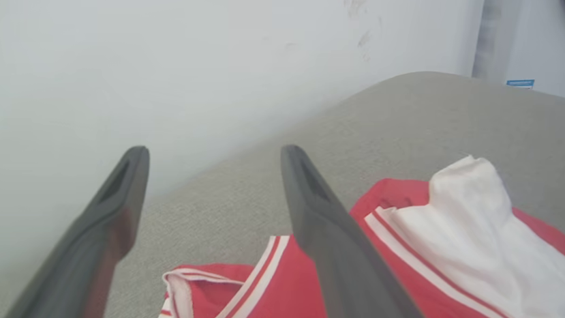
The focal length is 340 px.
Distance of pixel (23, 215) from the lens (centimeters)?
Approx. 43.6 cm
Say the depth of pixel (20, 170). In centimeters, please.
Approx. 41.3 cm
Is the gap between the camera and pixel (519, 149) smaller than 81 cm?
Yes
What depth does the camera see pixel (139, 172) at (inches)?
Approx. 3.4 in
